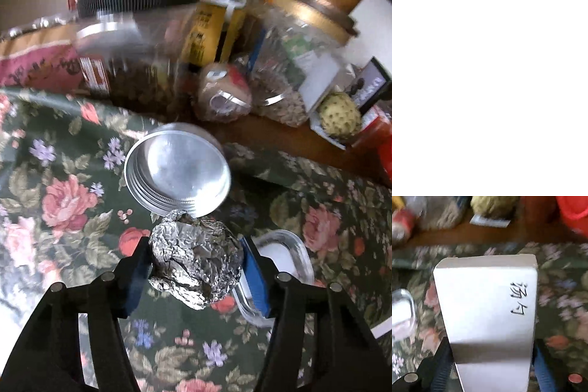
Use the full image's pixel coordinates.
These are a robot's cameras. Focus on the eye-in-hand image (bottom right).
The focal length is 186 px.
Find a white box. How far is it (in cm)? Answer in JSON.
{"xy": [490, 326], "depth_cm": 9.7}
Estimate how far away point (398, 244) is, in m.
0.319
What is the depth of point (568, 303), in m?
0.213
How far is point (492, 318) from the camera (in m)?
0.094
